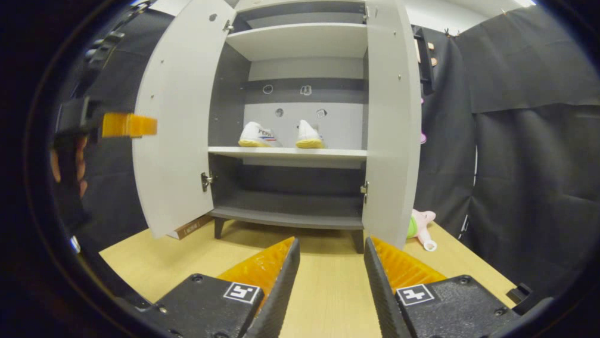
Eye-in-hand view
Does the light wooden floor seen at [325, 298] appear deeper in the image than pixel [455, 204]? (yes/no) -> No.
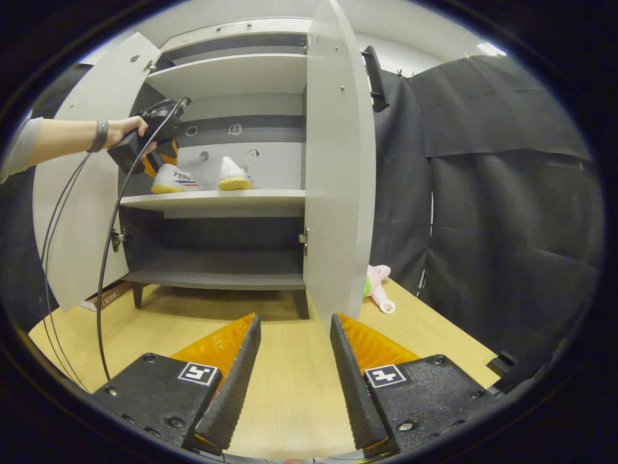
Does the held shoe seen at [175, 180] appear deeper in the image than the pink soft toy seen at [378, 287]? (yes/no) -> No.
